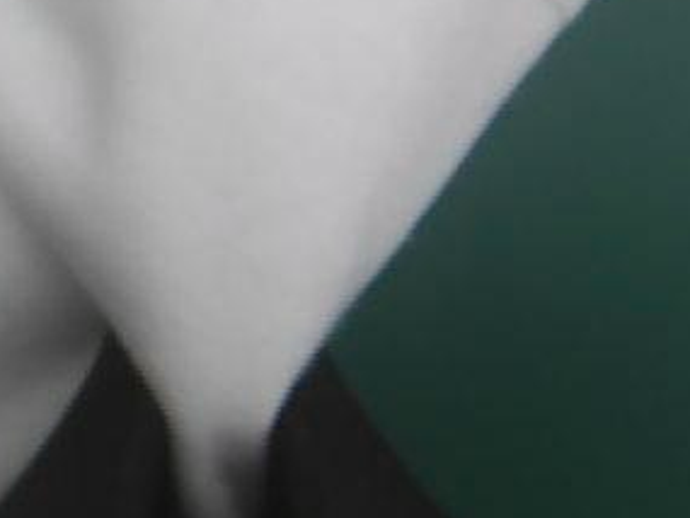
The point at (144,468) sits 9.2 centimeters from the camera.
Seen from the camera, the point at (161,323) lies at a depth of 11.2 centimeters.
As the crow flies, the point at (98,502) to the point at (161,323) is 2.8 centimeters.
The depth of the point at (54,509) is 8.5 centimeters.
